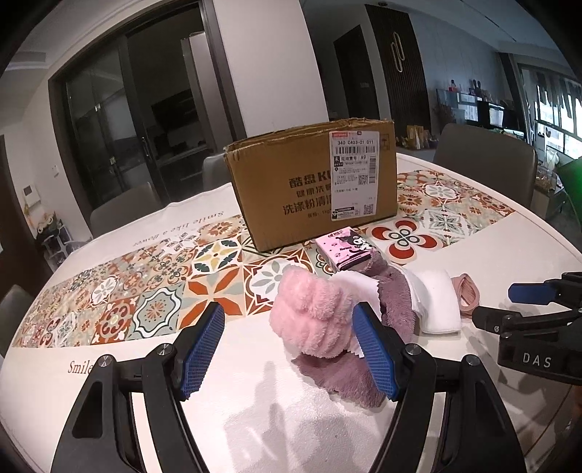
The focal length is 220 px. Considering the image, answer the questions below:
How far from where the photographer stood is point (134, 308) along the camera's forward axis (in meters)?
0.27

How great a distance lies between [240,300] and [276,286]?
44 millimetres

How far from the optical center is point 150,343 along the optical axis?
0.700 ft

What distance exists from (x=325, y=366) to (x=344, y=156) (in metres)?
0.24

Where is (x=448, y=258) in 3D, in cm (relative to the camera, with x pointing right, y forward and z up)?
(19.7, 22.5, -1.4)

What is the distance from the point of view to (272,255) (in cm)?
31.2

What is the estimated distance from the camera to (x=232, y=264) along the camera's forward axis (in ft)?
1.03

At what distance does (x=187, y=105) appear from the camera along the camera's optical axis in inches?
104.92

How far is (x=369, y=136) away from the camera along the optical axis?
0.25 meters

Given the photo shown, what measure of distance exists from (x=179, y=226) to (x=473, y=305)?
57.1cm

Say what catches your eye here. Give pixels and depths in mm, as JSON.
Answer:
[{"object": "pink sock", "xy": [312, 316], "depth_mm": 136}]

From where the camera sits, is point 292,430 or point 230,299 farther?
point 230,299

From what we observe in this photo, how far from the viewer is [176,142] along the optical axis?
2.97 meters

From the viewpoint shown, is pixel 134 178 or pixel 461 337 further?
pixel 134 178

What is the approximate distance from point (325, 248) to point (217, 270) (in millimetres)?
157

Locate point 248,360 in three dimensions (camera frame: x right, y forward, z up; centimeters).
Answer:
(-3.6, 18.3, -10.2)

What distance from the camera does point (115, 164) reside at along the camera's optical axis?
4.193ft

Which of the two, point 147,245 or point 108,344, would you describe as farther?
point 147,245
